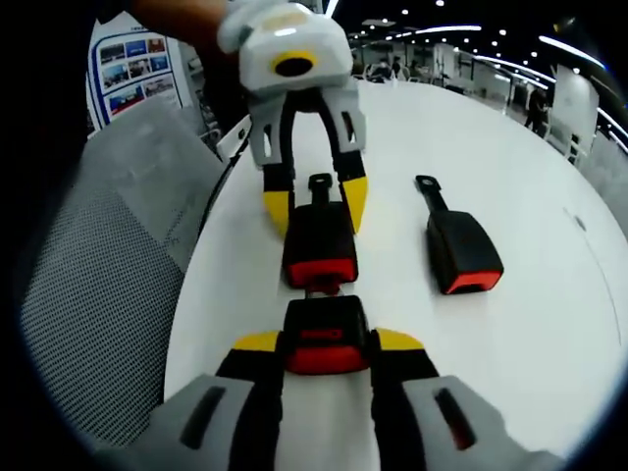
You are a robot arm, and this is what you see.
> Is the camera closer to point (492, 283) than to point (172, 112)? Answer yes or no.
Yes.
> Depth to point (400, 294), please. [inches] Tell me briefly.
About 5.5 inches.
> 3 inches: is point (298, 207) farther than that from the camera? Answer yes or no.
Yes.
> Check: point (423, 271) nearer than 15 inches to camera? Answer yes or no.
Yes.
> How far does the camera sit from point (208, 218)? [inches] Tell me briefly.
Point (208, 218) sits about 9.1 inches away.
